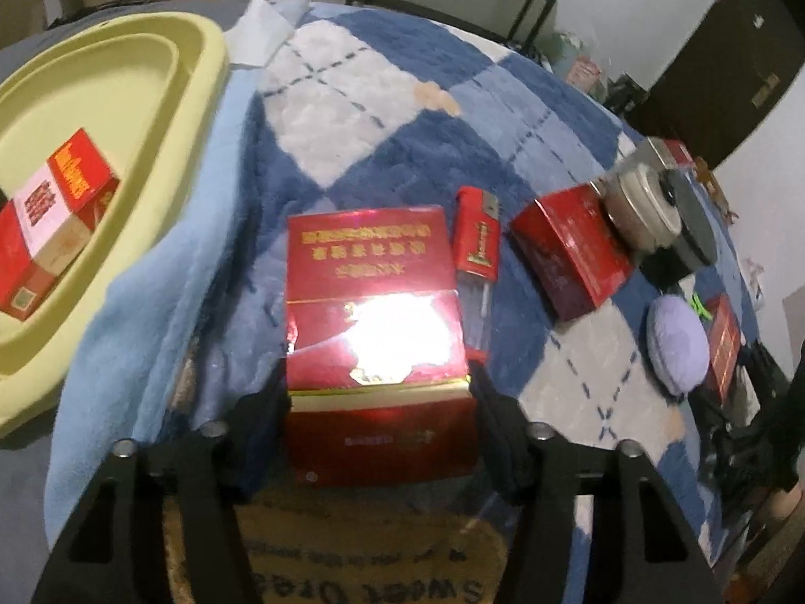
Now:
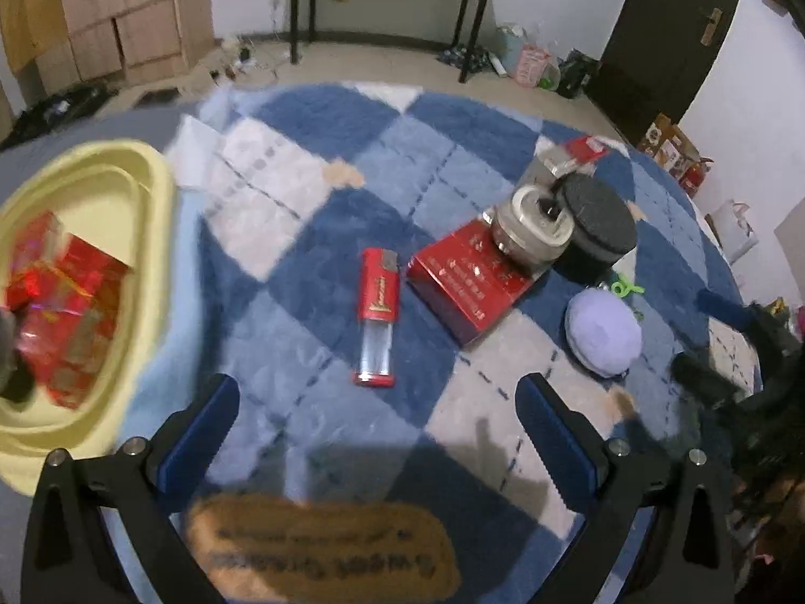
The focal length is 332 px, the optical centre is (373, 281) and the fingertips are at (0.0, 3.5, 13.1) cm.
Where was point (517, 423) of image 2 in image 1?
[594, 428]
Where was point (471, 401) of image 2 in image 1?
[557, 392]
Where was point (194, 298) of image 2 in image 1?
[227, 185]
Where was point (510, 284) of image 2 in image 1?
[619, 263]
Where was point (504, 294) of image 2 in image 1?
[615, 272]
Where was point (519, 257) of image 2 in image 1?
[633, 236]
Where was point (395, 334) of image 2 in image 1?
[492, 297]
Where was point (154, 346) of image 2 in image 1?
[152, 241]
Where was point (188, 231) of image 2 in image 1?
[235, 105]
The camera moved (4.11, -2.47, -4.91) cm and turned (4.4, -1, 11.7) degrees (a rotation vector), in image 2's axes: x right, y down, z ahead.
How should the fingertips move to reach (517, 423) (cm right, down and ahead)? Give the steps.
Same point in image 1: (594, 428)
Lens distortion: too large to triangulate
Depth by eye ≈ 16.5 cm
Right of the camera ≈ 8.3 cm
Down from the camera ≈ 8.2 cm
Offset = (right, down, depth) - fingertips = (8.3, 8.2, 16.5) - (0.0, 3.5, 13.1) = (8.3, 4.7, 3.4) cm
If I closed now, would that point be between the fingertips? no
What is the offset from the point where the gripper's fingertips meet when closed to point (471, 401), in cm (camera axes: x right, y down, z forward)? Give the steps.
Same point in image 1: (557, 392)
Lens distortion: too large to triangulate
Depth by eye ≈ 17.0 cm
Right of the camera ≈ 5.5 cm
Down from the camera ≈ 6.7 cm
Offset = (right, down, depth) - fingertips = (5.5, 6.7, 17.0) - (0.0, 3.5, 13.1) = (5.5, 3.2, 3.9) cm
If I closed now, would that point be between the fingertips? no
